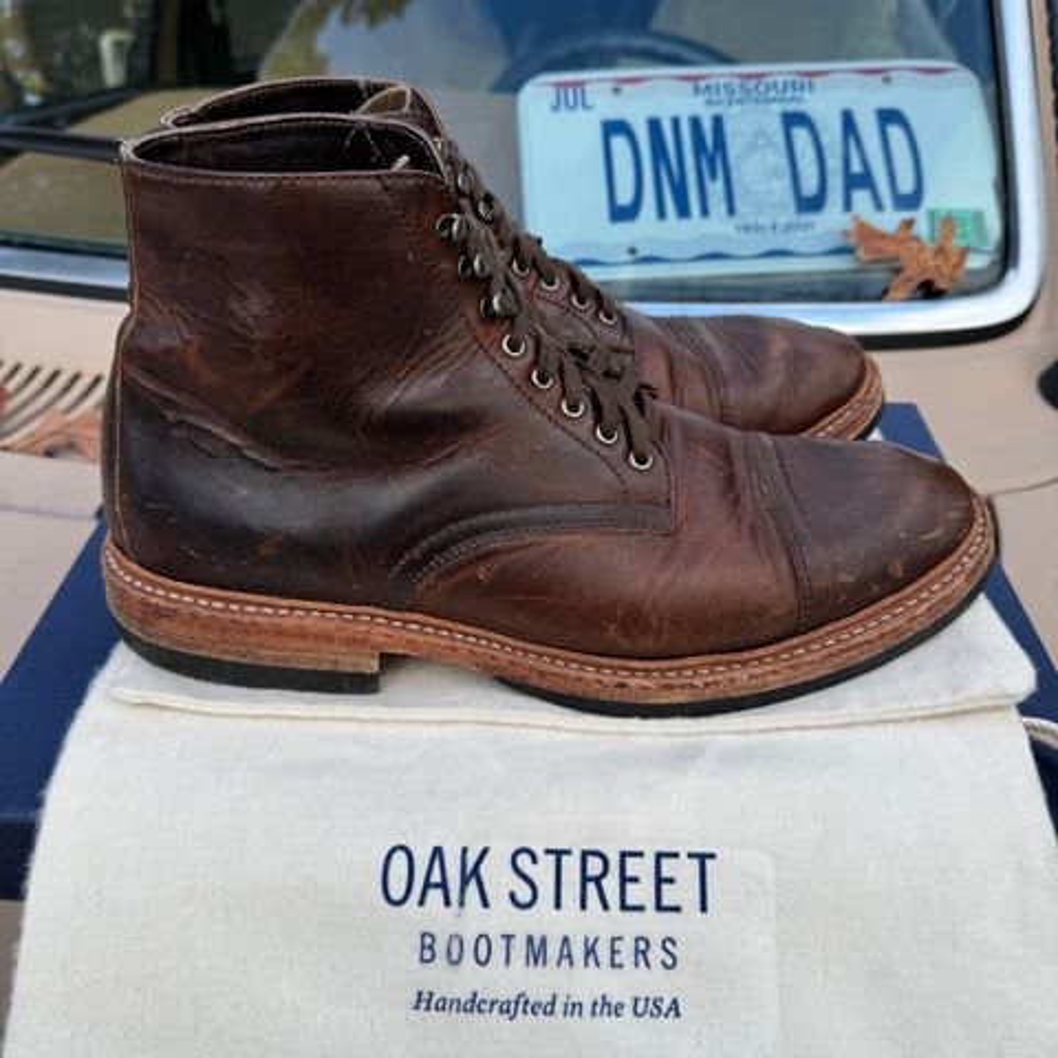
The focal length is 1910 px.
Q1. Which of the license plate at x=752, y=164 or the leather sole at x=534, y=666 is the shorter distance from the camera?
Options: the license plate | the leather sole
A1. the leather sole

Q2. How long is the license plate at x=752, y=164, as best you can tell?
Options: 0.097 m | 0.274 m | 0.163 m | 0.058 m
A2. 0.274 m

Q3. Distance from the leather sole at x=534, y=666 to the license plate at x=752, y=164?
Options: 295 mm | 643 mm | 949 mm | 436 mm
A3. 436 mm

